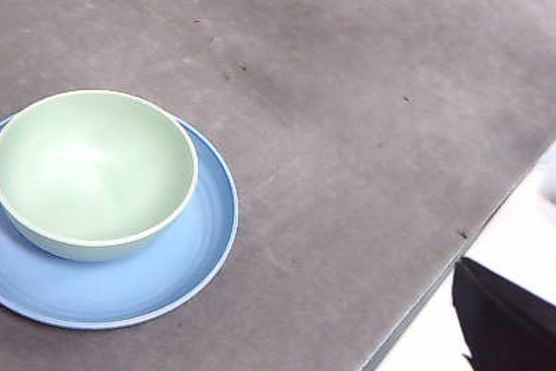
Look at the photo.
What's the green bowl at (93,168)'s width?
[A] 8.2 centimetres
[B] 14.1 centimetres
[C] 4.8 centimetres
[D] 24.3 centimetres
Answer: B
